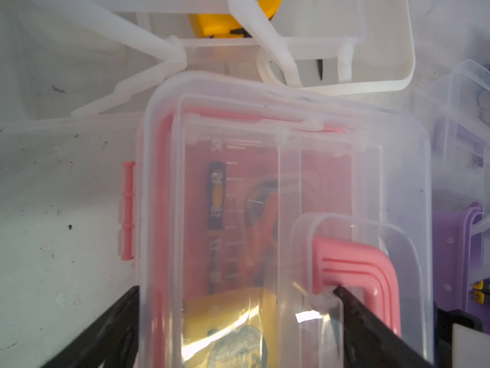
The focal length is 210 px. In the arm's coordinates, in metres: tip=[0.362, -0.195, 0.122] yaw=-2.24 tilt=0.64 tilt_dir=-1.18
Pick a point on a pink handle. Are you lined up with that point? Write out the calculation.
Pink handle: pixel (348, 263)
Spot straight below the gripper: (204, 248)
Offset right in the picture: about 0.044 m
Offset up in the picture: about 0.015 m (as if seen from straight overhead; perspective puts the point's pixel below the landing spot)
Picture right, in the arm's axes = (cos(yaw), sin(yaw)) = (cos(-2.24), sin(-2.24)) = (-0.620, -0.784)
Picture up, in the arm's axes = (-sin(yaw), cos(yaw)) = (0.784, -0.620)
Move = offset right * picture right + offset up * picture up = 0.044 * (-0.620, -0.784) + 0.015 * (0.784, -0.620) = (-0.016, -0.044) m
Goal = tip + move = (0.362, -0.195) + (-0.016, -0.044) = (0.346, -0.239) m
Length of the move = sqrt((-0.016)^2 + (-0.044)^2) = 0.047 m
Lined up (within 0.02 m)? 0.047 >= 0.02, so no
